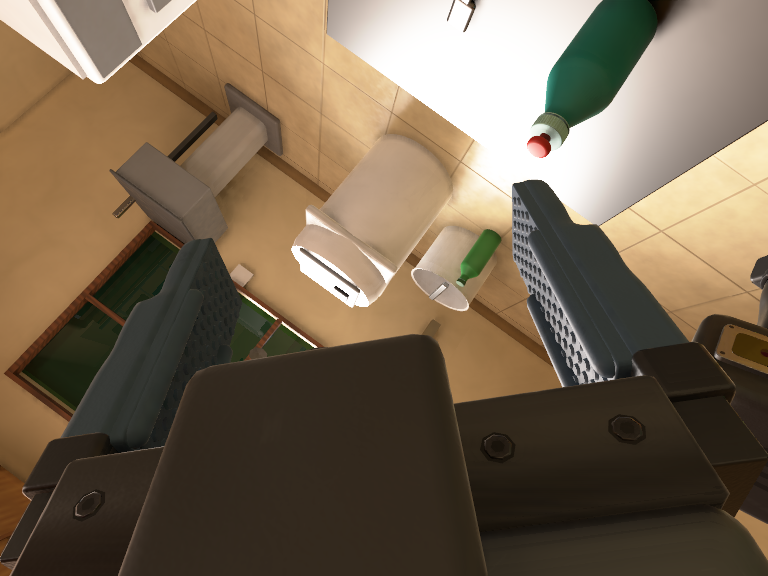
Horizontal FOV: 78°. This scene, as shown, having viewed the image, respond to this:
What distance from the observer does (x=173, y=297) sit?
12.9 centimetres

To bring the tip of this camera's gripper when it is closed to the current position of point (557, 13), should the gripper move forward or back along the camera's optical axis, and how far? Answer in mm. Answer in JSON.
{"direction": "forward", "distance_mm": 448}

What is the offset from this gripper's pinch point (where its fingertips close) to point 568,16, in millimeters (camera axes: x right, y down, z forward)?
(238, -328, 442)

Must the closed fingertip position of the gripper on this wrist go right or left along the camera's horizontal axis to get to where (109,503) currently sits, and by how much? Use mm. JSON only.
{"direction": "left", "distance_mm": 35}

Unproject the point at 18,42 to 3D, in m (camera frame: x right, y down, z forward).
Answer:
(-2.379, -1.598, 3.104)

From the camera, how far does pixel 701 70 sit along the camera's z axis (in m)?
0.558

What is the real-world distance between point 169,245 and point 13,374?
1266 mm

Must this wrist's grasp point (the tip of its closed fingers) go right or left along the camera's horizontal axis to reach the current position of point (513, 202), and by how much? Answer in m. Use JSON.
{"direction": "right", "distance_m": 0.045}

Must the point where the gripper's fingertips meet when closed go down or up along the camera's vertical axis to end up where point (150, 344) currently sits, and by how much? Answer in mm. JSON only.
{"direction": "down", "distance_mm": 27}

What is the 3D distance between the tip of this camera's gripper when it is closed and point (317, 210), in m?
2.151

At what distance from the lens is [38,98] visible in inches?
137.18

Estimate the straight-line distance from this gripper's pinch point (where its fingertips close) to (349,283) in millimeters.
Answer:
2126

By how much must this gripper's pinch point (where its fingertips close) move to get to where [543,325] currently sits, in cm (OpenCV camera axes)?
(4.9, 2.4, -2.9)

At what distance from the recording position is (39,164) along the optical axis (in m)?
3.385

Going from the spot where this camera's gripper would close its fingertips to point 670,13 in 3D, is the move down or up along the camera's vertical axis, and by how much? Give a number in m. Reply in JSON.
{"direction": "up", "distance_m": 0.291}

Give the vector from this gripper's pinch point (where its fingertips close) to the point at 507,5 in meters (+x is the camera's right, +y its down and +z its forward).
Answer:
(0.171, -0.364, 0.479)

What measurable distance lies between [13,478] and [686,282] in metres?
3.826

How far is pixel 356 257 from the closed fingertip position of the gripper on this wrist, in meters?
2.092

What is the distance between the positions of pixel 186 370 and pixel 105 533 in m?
0.057

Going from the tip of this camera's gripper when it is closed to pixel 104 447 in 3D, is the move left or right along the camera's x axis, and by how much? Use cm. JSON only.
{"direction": "left", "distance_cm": 4.9}
